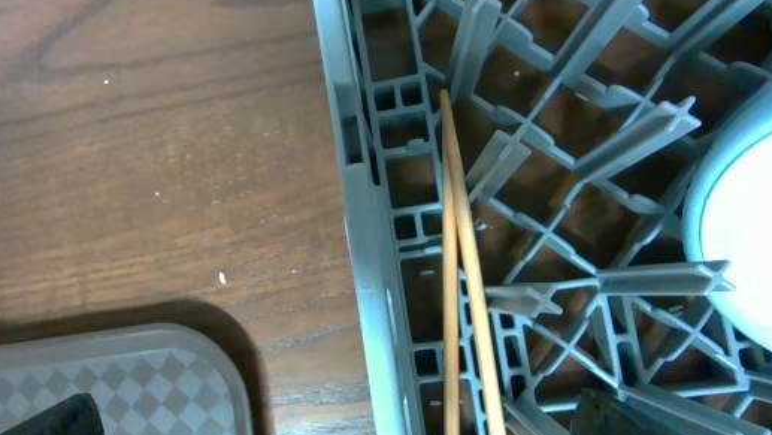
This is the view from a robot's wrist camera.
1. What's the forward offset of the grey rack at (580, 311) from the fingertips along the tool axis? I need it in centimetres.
About 12.6 cm
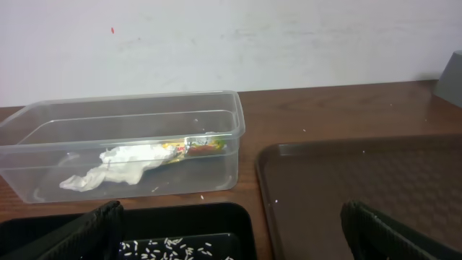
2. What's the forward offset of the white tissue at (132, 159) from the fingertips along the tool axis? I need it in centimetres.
About 16.0 cm
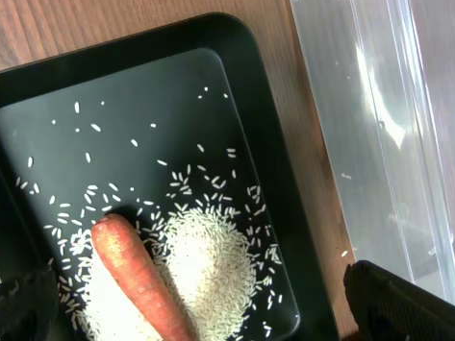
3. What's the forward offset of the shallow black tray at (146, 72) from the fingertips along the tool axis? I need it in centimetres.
About 15.2 cm
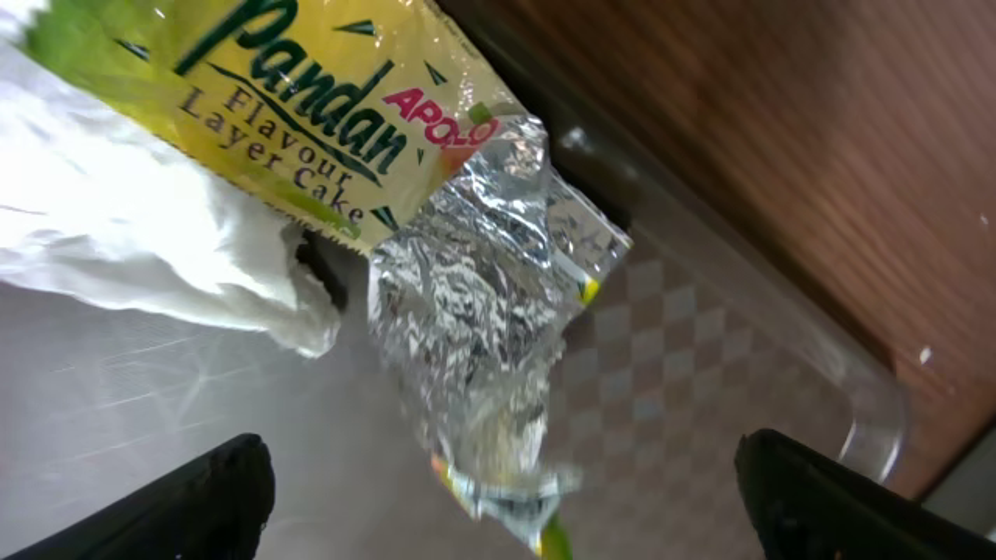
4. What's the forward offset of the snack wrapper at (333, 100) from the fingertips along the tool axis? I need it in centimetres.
About 3.4 cm
